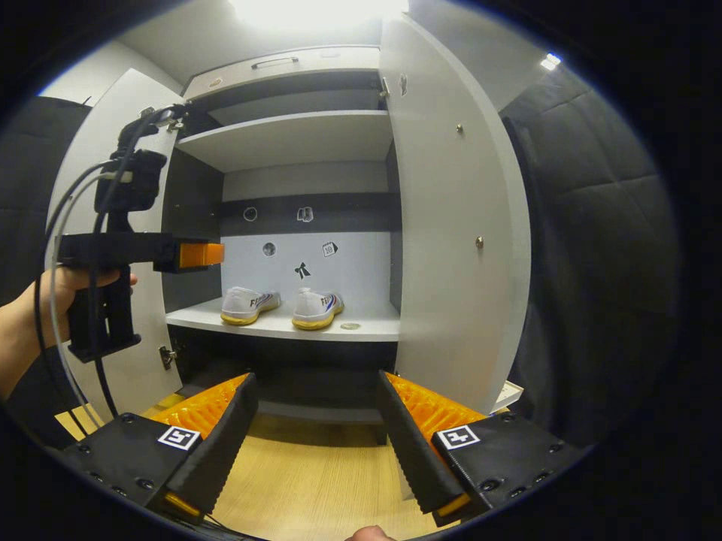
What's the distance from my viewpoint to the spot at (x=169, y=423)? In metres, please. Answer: 0.057 m.
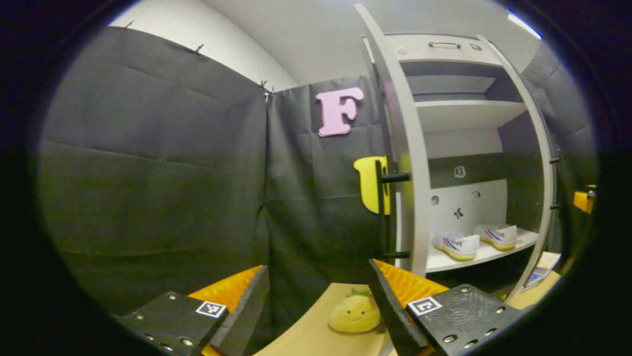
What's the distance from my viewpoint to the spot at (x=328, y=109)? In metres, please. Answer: 1.145 m.
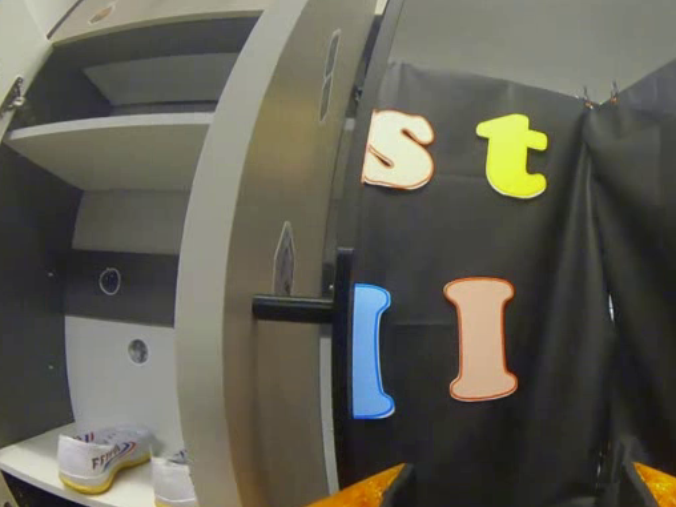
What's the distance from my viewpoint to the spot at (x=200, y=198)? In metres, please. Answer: 0.116 m.
